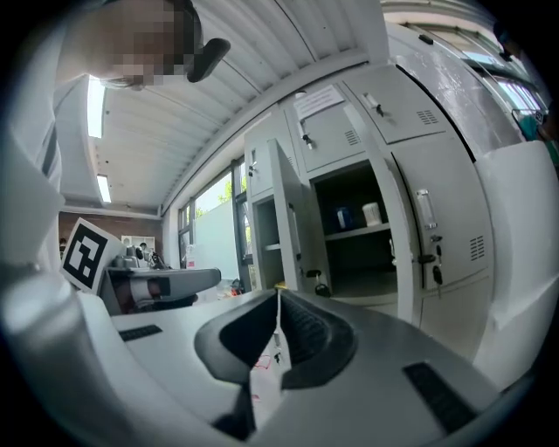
What's the camera's distance to the spot at pixel 214,136? Report lengths in millimeters.
=> Depth: 1707mm.
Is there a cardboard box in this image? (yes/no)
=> No
Find the lockers. Give the pixel, then the depth in millimeters.
=> 349,131, 398mm
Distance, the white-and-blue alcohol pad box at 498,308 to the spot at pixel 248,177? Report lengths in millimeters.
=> The camera can't see the white-and-blue alcohol pad box from here.
Find which of the spot at pixel 307,154 and the spot at pixel 266,228 lies farther from the camera.
=> The spot at pixel 266,228, I'd say.
